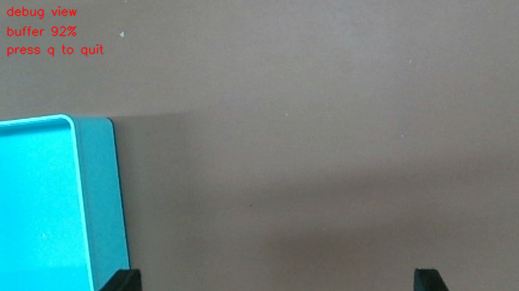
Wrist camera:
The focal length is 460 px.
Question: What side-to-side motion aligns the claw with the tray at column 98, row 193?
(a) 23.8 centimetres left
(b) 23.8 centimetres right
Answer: a

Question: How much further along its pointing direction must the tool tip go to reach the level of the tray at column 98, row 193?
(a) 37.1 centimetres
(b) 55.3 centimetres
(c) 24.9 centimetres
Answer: a

